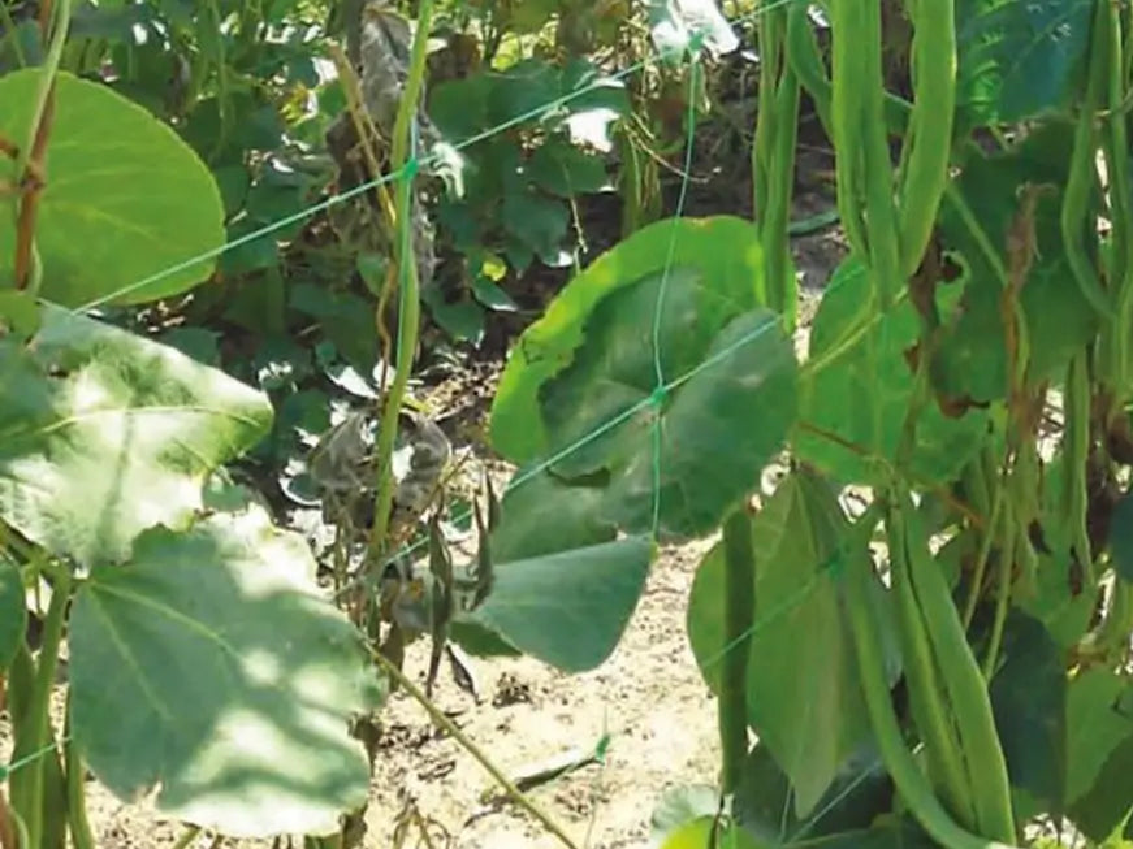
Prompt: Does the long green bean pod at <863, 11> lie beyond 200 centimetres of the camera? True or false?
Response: false

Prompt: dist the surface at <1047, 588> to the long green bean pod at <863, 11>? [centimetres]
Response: about 25 centimetres

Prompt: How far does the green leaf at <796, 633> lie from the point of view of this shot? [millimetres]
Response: about 1015 millimetres

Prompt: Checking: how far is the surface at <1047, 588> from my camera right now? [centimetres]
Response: about 108 centimetres

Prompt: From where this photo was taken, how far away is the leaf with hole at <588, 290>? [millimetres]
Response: about 1061 millimetres

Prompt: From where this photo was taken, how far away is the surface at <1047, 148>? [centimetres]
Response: about 103 centimetres

